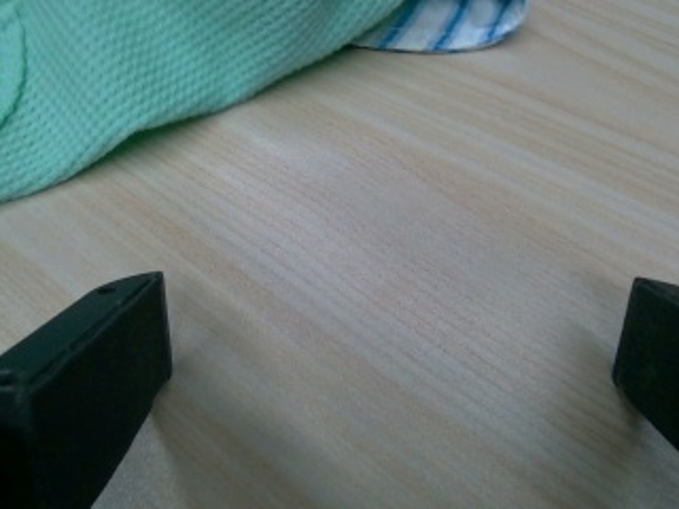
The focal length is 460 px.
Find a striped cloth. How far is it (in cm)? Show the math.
Position in the image: (431, 26)
Edge pixels: (378, 26), (518, 26)
Size in the image = 518 - 378 = 140 px
True size ≈ 4.3 cm
Depth = focal length * true size / size in the image = 460 * 4.3 / 140 = 14.1 cm
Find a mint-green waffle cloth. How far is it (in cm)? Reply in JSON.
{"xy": [35, 79], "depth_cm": 12.5}
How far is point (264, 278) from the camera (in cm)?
10.7
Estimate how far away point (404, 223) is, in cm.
11.4
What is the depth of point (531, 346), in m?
0.100
